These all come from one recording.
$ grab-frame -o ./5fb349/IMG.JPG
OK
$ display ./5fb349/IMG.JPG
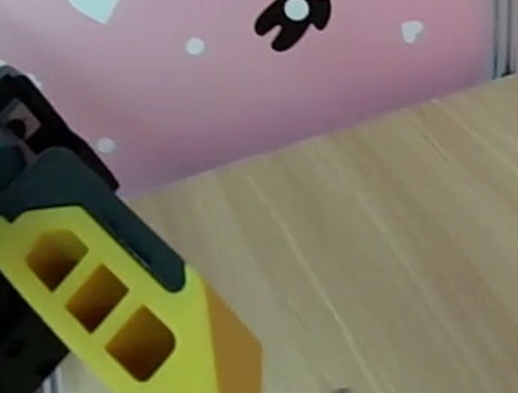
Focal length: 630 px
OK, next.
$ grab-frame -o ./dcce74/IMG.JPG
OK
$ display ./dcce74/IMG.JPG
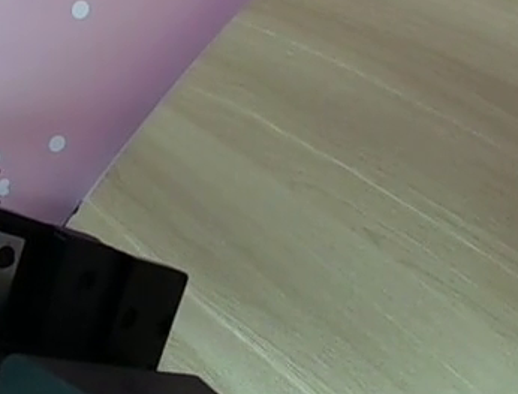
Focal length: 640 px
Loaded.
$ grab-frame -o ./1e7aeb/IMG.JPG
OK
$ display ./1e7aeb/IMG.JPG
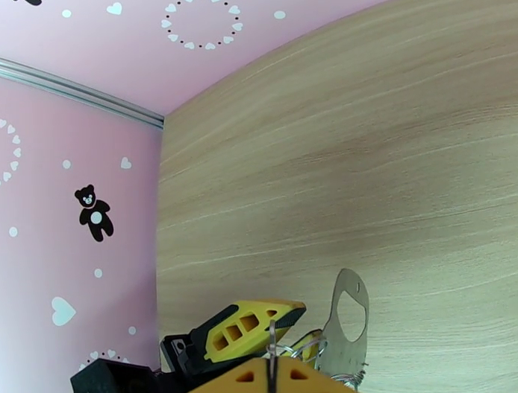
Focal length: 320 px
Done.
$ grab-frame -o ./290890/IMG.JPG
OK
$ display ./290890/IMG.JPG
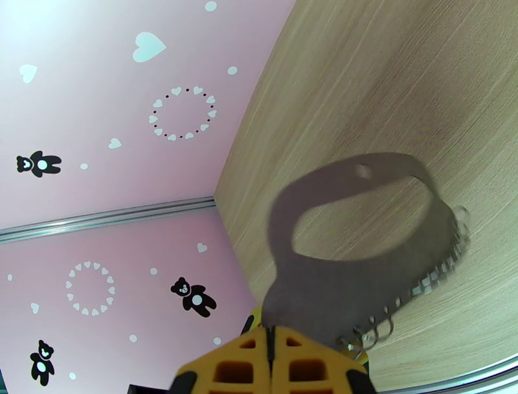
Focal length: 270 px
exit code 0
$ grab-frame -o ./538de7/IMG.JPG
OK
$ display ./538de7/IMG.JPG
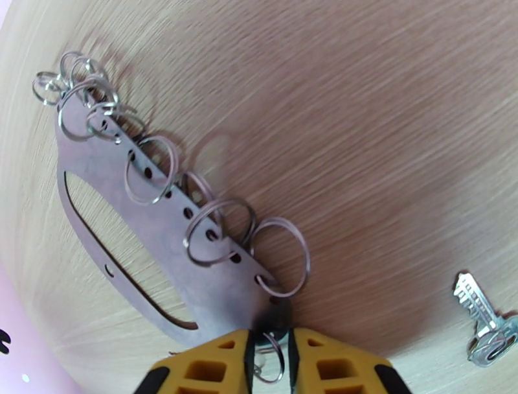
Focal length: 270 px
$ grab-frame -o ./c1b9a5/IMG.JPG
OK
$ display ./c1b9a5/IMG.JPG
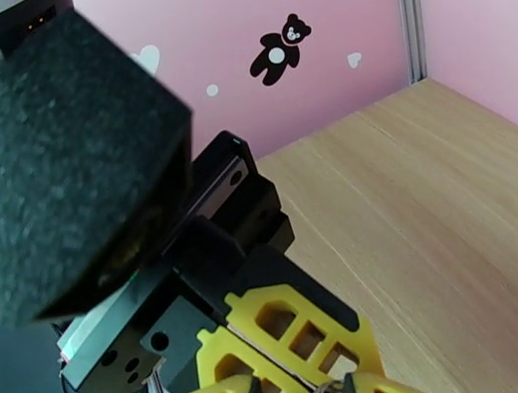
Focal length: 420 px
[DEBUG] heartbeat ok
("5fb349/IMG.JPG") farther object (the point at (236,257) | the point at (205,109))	The point at (205,109)
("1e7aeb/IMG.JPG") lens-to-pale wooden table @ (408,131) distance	41.3 cm
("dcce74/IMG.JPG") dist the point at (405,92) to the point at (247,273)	22.7 cm
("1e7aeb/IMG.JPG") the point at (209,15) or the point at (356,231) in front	The point at (356,231)
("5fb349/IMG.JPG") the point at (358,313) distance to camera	58.6 cm
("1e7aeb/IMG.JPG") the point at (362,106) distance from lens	47.1 cm
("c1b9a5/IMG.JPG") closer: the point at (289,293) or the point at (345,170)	The point at (289,293)
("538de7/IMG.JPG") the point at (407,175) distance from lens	6.1 cm
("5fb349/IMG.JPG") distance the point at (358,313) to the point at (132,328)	49.9 cm
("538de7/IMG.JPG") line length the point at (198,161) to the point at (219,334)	7.1 cm
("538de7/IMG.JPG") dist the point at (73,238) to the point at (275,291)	12.6 cm
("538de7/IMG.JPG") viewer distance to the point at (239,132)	7.3 cm
